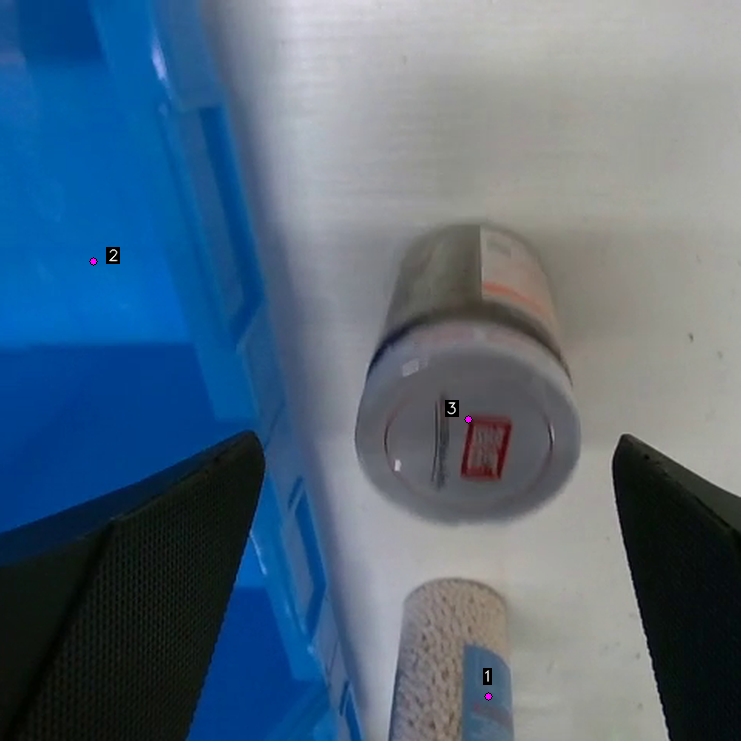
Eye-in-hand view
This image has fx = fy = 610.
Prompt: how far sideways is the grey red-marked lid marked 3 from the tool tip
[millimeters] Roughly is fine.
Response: 8 right

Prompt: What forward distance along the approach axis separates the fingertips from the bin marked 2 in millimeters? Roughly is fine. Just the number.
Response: 99

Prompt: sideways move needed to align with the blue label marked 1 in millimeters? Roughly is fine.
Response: 19 right

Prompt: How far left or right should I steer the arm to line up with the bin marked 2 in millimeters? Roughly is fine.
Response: 137 left

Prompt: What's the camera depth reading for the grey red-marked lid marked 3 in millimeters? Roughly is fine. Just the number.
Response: 156

